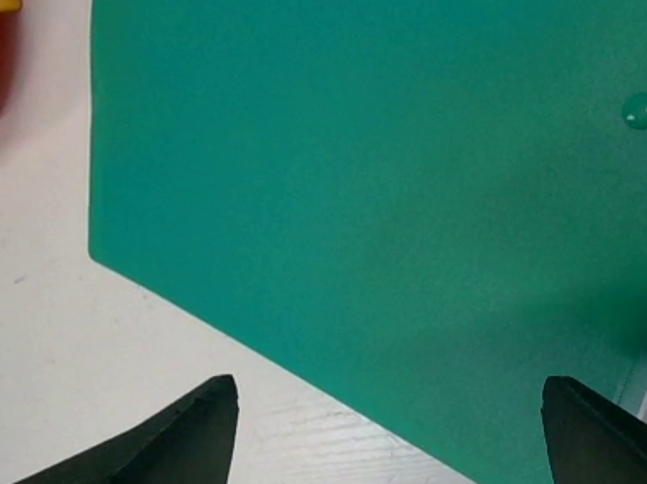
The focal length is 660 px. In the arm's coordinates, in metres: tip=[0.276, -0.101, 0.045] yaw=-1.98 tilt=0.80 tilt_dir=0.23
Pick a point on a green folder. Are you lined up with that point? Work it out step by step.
Green folder: pixel (418, 132)
Where the gripper would land if lowered vertically: (478, 337)
Offset right in the picture ≈ -0.021 m
Offset up in the picture ≈ 0.058 m
Picture right, in the arm's axes = (cos(yaw), sin(yaw)) = (cos(-1.98), sin(-1.98)) = (-0.398, -0.917)
Picture up, in the arm's axes = (-sin(yaw), cos(yaw)) = (0.917, -0.398)
Move = offset right · picture right + offset up · picture up = -0.021 · (-0.398, -0.917) + 0.058 · (0.917, -0.398) = (0.062, -0.004) m
Goal = tip + move = (0.276, -0.101) + (0.062, -0.004) = (0.338, -0.105) m
Length of the move = √(0.062² + (-0.004)²) = 0.062 m
Lined up (within 0.02 m)? 0.062 ≥ 0.02, so no
